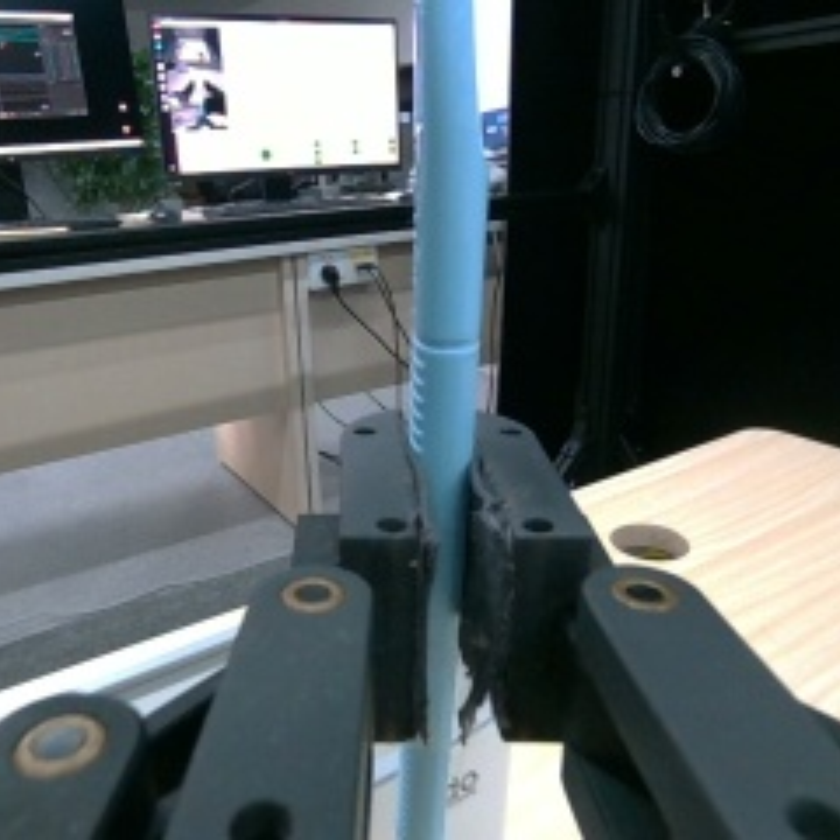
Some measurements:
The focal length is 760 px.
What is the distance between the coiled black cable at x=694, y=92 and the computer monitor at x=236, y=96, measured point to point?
1036 millimeters
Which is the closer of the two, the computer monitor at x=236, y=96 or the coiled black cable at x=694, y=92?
The coiled black cable
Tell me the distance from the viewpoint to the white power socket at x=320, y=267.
1643 millimeters
